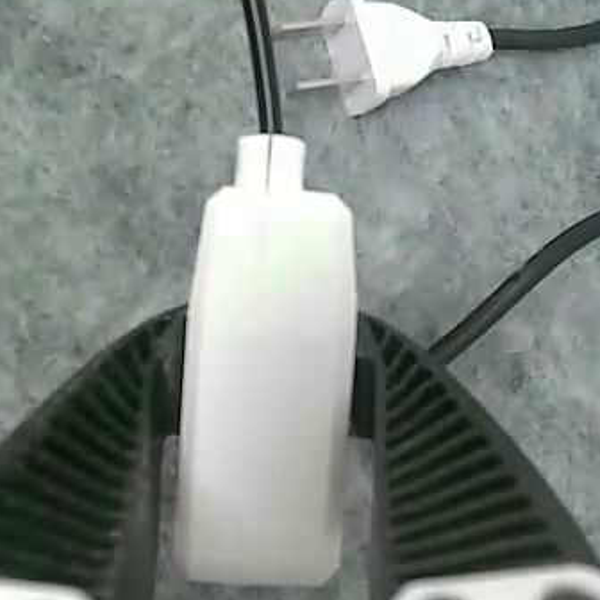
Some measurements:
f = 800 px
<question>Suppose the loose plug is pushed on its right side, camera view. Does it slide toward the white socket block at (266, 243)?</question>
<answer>yes</answer>
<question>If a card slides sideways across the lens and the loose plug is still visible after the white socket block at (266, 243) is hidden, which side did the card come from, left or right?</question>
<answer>left</answer>
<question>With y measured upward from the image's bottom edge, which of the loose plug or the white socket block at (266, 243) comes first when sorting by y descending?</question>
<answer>the loose plug</answer>
